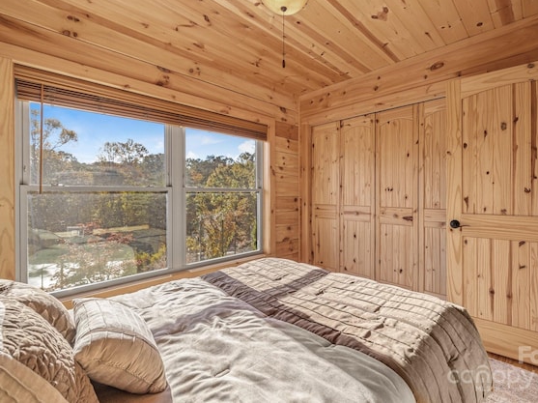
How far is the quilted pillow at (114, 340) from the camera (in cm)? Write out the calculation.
Edges: (120, 302), (120, 389)
True size ~ 24.6 cm
Apparent size = 389 - 302 = 87 px
Focal length ~ 280 px
Depth = focal length * true size / apparent size = 280 * 24.6 / 87 = 79.2 cm
